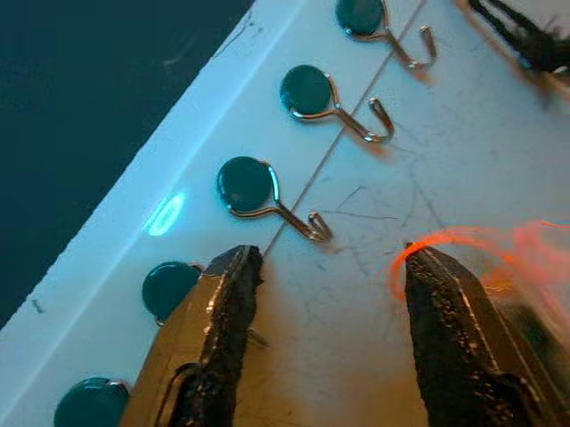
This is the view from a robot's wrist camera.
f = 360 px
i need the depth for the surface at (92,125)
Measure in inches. From the viewpoint of this photo, the surface at (92,125) is 4.8 inches away.
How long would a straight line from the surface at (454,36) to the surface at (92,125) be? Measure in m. A straight line from the surface at (454,36) to the surface at (92,125) would be 0.148 metres long.
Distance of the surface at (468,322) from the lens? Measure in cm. The surface at (468,322) is at a depth of 7.3 centimetres.
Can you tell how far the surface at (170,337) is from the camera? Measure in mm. From where the picture was taken, the surface at (170,337) is about 73 millimetres away.
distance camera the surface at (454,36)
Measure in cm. Relative to the camera, the surface at (454,36) sits at a depth of 15.3 centimetres.
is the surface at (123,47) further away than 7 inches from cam No.
